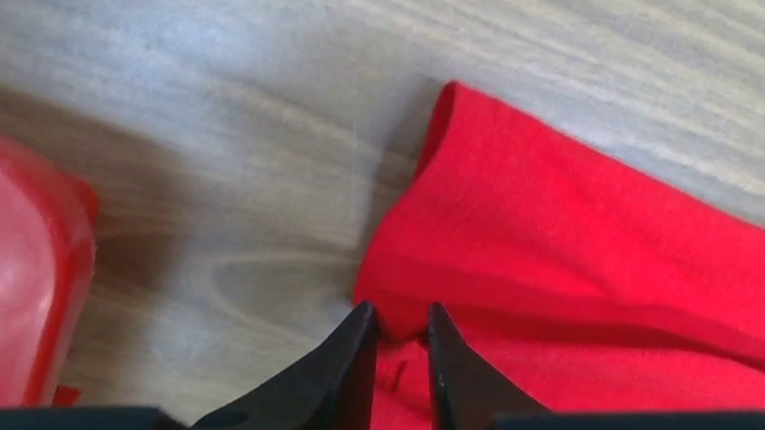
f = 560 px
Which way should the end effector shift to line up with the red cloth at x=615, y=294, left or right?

right

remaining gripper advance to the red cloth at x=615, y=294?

34mm

